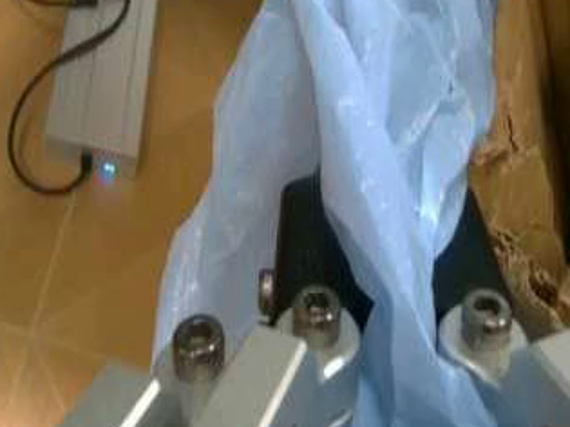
> camera distance: point (13, 246) less than point (169, 31)? Write 1 for yes and 0 for no.
1
> Point (102, 207) is how far from the camera in centimeters?
Somewhere near 89.0 cm.
> Give me the range from the camera to point (122, 122). (Unit: centimeters)
Point (122, 122) sits about 90.4 cm away.
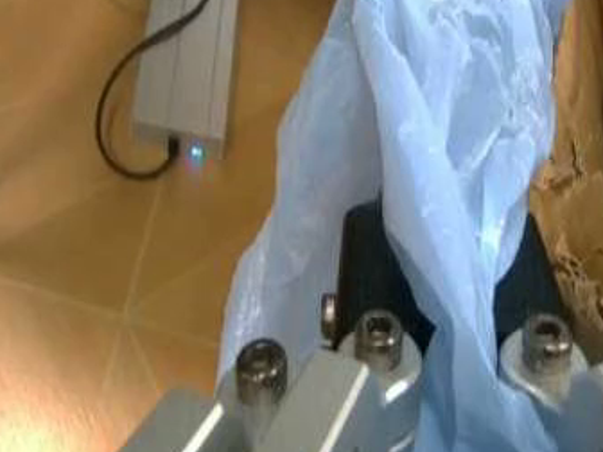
> camera distance: point (501, 110) less than point (13, 135)? Write 1 for yes and 0 for no.
1
> Point (239, 70) is how far from the camera in centimeters?
Somewhere near 98.0 cm.
> Give me the range from the camera to point (216, 235). (Unit: centimeters)
Point (216, 235) sits about 88.1 cm away.
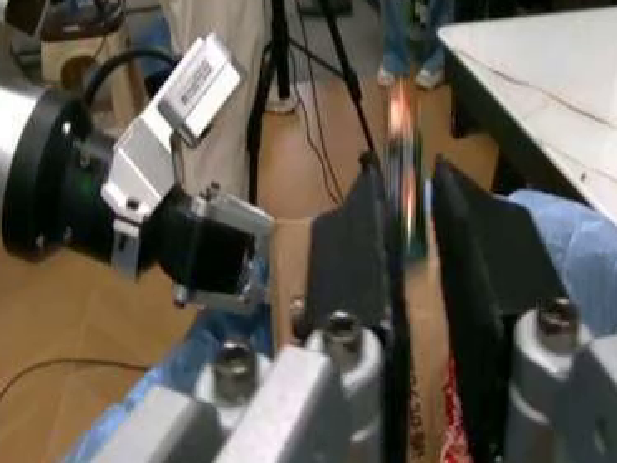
> camera distance: point (55, 380) less than point (508, 82)? Write 1 for yes and 0 for no.
0
> Point (82, 399) is how far from the camera in centimeters?
Somewhere near 133.5 cm.
> Give me the range from the camera to point (539, 166). (Unit: centimeters)
Point (539, 166) sits about 46.8 cm away.
